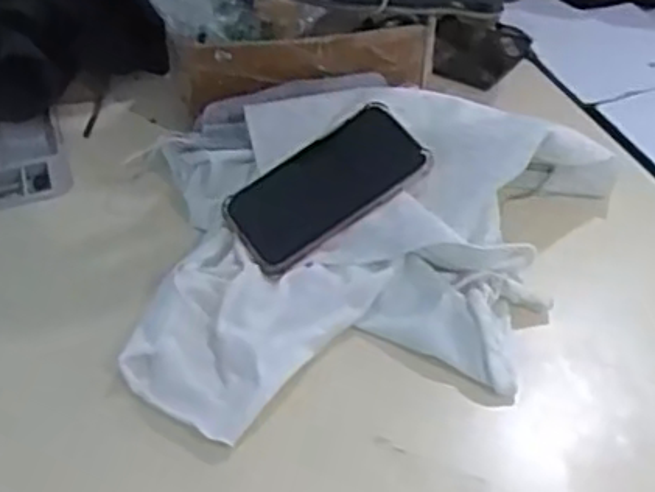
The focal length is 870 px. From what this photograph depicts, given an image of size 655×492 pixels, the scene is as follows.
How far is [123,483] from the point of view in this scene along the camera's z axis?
0.508 meters

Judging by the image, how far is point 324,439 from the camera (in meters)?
0.517

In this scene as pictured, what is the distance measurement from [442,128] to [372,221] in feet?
0.307

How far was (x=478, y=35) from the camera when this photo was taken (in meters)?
0.842

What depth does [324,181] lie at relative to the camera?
64.7 centimetres

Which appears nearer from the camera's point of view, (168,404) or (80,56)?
(168,404)

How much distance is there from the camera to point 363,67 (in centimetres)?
71.8

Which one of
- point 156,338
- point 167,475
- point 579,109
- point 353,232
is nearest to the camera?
point 167,475

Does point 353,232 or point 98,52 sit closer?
point 353,232

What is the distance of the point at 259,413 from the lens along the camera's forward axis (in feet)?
1.707

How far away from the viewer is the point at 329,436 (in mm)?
518

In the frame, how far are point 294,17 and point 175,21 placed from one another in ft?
0.339

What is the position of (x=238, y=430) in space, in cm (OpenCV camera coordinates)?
(-5.3, 11.0, 51.5)

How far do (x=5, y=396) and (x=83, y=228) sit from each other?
0.503 ft

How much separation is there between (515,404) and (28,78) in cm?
54.9

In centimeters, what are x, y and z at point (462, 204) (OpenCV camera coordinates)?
(9.4, -2.9, 60.8)

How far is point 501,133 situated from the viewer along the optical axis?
625mm

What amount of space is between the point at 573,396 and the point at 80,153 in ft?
1.496

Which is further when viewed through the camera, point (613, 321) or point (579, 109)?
point (579, 109)

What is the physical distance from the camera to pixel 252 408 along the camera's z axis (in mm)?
521

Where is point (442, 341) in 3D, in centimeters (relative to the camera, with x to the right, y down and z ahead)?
(7.4, 6.1, 55.9)

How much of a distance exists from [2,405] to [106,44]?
40.9 centimetres

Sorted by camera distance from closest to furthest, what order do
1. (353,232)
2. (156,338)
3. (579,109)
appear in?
(156,338) < (353,232) < (579,109)
